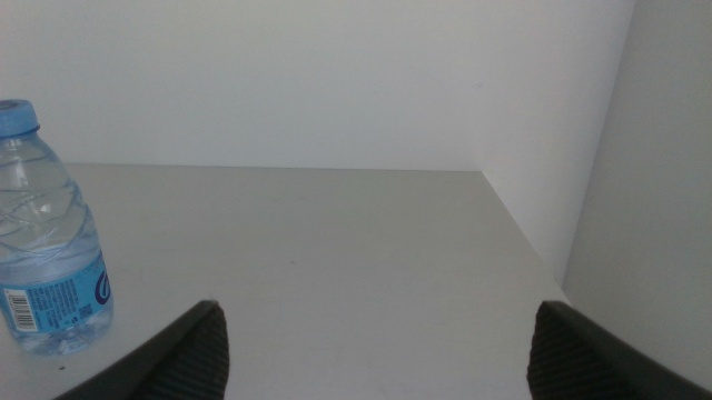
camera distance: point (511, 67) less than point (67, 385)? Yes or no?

No.

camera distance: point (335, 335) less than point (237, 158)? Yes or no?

Yes.

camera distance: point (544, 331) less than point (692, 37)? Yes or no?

Yes.

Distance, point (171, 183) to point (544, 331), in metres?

~0.567 meters.

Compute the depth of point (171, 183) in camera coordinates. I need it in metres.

~0.612 meters.

